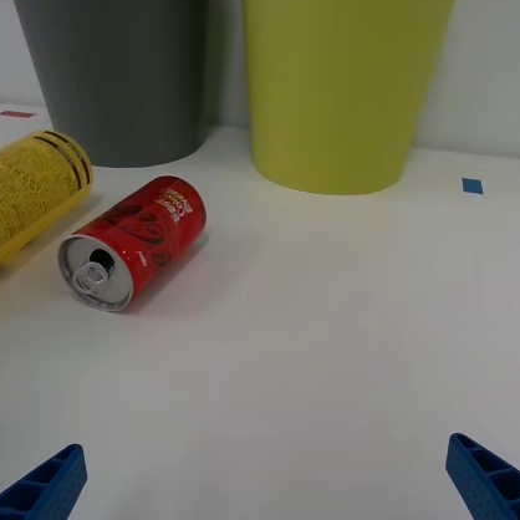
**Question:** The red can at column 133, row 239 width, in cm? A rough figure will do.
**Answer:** 5 cm

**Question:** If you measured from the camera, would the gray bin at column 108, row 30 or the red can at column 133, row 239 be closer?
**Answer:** the red can

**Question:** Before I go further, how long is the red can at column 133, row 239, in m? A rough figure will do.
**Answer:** 0.11 m

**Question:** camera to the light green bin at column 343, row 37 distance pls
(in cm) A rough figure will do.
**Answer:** 37 cm

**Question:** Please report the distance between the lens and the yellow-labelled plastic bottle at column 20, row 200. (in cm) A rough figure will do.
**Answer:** 33 cm

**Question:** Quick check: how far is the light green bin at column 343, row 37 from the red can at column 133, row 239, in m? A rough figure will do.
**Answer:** 0.23 m

